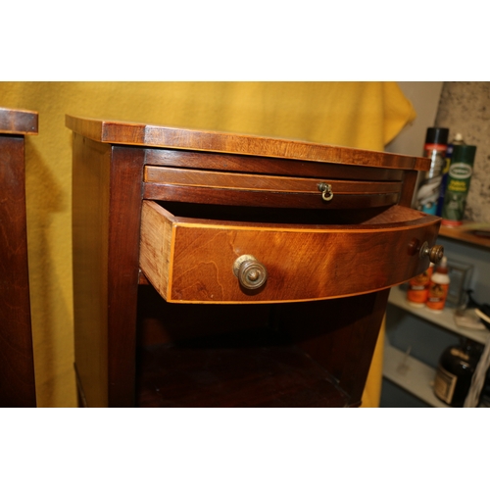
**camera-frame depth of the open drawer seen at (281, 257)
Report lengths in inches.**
That's 35.8 inches.

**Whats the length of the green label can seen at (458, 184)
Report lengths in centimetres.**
That's around 19.2 centimetres.

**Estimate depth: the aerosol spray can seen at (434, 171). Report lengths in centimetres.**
The aerosol spray can seen at (434, 171) sits about 163.4 centimetres away.

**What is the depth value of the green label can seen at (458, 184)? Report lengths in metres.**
About 1.626 metres from the camera.

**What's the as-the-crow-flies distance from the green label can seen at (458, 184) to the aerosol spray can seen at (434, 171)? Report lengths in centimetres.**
Around 6.3 centimetres, point to point.

